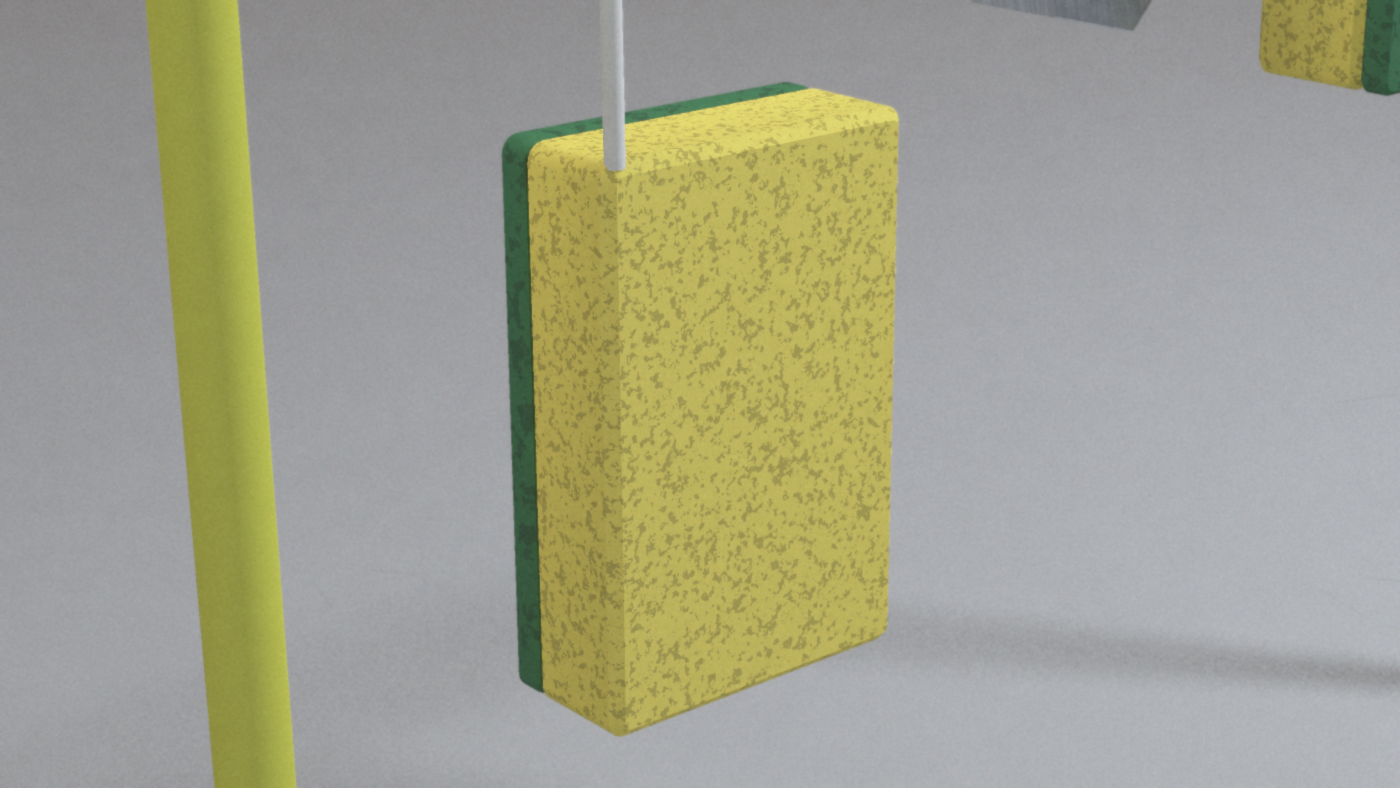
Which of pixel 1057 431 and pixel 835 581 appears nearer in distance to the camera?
pixel 835 581

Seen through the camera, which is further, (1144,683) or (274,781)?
(1144,683)

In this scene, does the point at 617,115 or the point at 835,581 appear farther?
the point at 835,581

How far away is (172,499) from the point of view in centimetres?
91.6

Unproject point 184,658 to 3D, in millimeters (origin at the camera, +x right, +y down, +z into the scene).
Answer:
(-165, 85, 789)

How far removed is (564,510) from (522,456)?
1.3 centimetres

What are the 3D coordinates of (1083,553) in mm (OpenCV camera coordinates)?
(134, 56, 860)

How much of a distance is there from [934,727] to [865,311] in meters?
0.34

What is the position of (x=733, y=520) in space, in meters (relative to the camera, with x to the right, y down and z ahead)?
(0.006, 0.021, 0.408)

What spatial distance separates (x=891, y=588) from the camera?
83.4 centimetres

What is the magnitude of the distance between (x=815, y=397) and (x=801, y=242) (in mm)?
28

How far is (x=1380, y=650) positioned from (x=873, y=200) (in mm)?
435

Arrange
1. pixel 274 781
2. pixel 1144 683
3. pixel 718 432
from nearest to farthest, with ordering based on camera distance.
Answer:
pixel 274 781 < pixel 718 432 < pixel 1144 683

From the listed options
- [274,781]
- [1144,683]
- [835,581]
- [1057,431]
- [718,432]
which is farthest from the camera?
[1057,431]

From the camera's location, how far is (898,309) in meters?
1.12

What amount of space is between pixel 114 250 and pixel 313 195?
132mm

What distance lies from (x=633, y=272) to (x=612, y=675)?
6.8 cm

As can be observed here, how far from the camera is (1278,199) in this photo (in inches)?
50.93

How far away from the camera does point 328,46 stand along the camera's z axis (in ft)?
5.55

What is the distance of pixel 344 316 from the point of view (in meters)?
1.12

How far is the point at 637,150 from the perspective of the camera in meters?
0.38

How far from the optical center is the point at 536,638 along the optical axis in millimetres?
417

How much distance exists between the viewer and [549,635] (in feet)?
1.35
